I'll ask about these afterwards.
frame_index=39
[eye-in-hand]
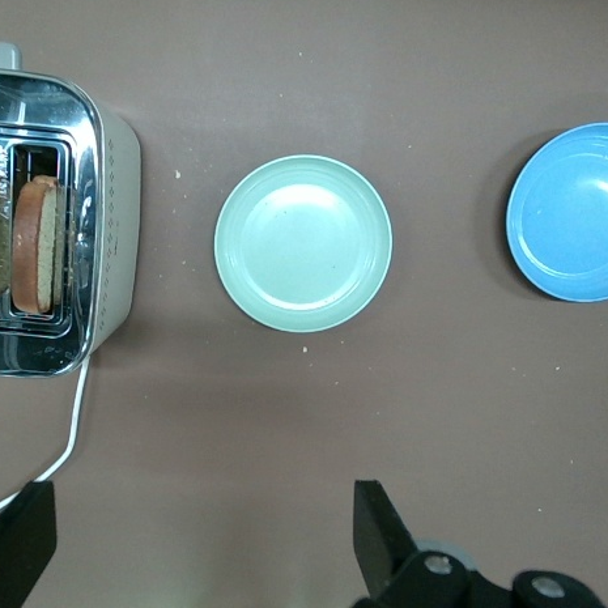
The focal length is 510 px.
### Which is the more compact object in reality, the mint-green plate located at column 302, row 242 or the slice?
slice

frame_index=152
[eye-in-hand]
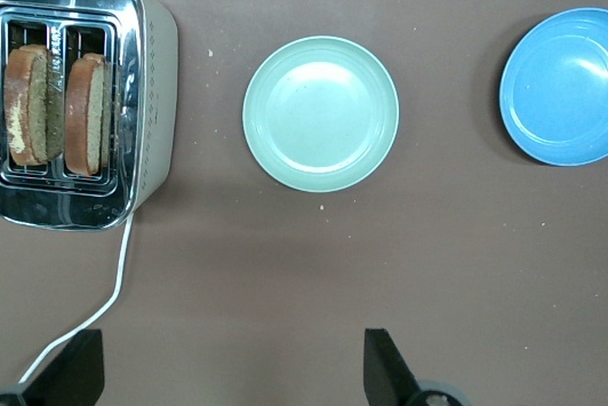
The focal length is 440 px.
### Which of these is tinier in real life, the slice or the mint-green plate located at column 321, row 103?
slice

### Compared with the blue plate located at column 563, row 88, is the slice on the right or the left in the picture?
left

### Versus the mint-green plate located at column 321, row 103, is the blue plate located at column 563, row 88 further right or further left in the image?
right

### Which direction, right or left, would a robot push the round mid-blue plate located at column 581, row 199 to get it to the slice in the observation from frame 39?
left

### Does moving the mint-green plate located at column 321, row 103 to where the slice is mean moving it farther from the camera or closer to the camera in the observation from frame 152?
closer

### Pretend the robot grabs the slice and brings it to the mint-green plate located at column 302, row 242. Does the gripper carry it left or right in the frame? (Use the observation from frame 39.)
right

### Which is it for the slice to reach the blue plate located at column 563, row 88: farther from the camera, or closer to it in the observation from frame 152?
farther

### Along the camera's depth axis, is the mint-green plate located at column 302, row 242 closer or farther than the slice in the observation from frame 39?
farther

